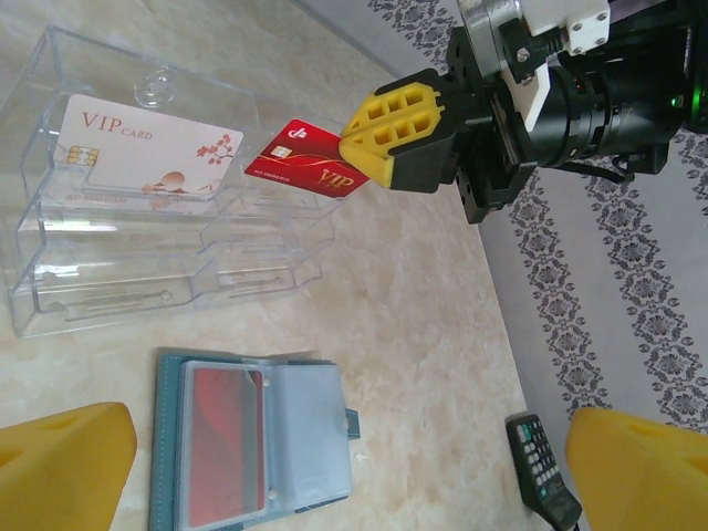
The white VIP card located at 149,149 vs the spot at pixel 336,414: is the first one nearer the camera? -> Yes.
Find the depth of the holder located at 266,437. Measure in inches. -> 11.3 in.
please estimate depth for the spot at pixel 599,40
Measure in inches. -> 7.4 in.
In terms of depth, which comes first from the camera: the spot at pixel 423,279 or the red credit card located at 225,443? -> The red credit card located at 225,443.
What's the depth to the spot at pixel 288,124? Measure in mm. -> 241 mm.
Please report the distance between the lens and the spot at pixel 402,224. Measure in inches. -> 21.5 in.
